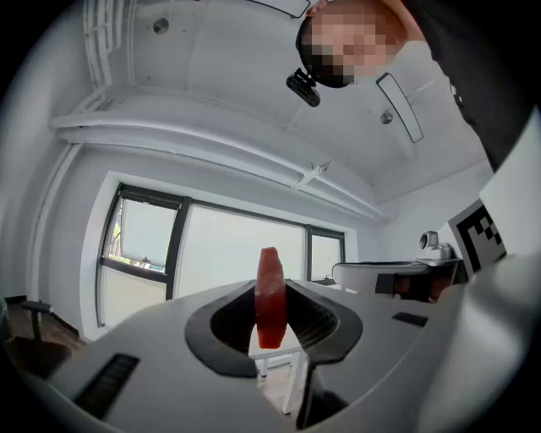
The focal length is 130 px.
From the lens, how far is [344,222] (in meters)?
1.879

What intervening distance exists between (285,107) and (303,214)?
149.1cm

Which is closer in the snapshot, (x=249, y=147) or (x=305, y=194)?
(x=249, y=147)

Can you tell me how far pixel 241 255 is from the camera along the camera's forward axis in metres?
1.426

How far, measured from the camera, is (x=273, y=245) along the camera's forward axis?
64.46 inches

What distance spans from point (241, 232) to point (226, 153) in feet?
2.940

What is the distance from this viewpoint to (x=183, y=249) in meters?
1.171

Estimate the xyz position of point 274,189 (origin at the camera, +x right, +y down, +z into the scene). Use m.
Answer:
(0.047, -0.328, 1.440)

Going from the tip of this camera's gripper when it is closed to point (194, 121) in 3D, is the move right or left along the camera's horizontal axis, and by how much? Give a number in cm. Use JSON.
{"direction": "left", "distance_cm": 52.0}

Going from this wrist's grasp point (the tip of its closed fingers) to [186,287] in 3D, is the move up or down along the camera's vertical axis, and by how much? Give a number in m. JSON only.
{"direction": "down", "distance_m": 0.678}

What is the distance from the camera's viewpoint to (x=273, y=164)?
1.100 metres

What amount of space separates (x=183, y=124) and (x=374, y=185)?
3.721m

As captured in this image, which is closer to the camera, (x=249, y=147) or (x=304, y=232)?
(x=249, y=147)

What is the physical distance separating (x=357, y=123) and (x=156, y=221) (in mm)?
3014

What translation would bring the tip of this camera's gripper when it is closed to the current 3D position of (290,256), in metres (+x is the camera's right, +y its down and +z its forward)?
(0.270, 0.487, 1.594)

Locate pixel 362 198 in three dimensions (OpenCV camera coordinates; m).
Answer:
(1.185, -0.249, 1.429)

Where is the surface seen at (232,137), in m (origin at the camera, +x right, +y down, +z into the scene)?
(-0.258, -0.556, 0.780)

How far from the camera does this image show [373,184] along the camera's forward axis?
2.613m

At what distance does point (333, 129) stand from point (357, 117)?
419 mm

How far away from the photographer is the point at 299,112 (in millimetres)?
1451

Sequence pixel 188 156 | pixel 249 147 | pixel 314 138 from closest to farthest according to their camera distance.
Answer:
pixel 249 147 < pixel 188 156 < pixel 314 138

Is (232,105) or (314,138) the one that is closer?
(232,105)

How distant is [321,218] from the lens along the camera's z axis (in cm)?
166.1

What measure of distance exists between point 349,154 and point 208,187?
8.071 feet

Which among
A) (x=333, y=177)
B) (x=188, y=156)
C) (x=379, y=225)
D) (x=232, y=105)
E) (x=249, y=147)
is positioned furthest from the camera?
(x=379, y=225)

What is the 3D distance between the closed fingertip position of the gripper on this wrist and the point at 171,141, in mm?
1198

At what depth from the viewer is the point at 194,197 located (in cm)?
124.9
